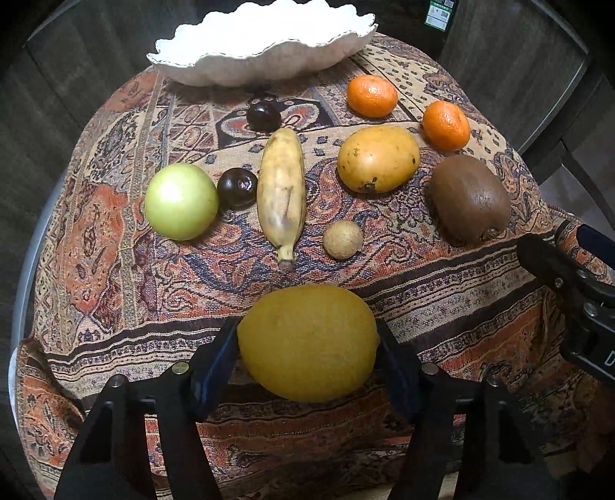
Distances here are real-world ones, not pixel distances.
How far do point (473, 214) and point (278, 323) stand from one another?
4.93 inches

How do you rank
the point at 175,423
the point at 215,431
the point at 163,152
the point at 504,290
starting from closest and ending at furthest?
the point at 175,423, the point at 215,431, the point at 504,290, the point at 163,152

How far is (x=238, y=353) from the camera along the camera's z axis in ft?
0.312

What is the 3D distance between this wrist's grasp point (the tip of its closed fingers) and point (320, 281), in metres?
0.026

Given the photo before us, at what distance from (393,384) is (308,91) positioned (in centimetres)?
25.5

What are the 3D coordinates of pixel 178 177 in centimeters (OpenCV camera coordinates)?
(-7.3, -4.9, 11.8)

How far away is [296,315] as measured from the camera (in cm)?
8.5

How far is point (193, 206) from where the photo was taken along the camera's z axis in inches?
4.79

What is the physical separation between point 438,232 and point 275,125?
0.154 metres

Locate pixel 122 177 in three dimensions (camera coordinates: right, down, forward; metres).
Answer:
(-0.177, -0.081, 0.170)

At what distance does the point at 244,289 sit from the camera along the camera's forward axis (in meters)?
0.136

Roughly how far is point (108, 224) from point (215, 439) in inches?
7.51

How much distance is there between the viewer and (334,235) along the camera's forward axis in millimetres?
127

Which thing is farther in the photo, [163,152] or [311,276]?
[163,152]

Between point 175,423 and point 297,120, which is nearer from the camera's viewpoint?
point 175,423

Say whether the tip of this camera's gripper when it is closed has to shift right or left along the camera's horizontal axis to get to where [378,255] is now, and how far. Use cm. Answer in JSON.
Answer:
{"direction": "right", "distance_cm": 4.6}

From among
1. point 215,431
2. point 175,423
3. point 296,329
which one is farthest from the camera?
point 215,431

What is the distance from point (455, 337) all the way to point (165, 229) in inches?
7.54

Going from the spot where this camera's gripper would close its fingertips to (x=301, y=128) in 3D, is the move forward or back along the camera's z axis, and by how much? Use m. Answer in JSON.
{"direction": "forward", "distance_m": 0.051}

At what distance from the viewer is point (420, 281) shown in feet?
0.445

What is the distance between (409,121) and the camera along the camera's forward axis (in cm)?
18.3

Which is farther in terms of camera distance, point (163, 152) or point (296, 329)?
point (163, 152)

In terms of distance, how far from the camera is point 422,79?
0.213 metres

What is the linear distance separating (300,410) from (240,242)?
10.8cm

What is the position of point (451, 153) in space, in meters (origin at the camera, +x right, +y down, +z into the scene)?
(0.135, -0.099, 0.170)

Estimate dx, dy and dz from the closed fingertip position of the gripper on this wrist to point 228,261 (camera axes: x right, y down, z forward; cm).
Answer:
(-4.7, -3.4, 1.1)

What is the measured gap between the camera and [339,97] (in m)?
0.196
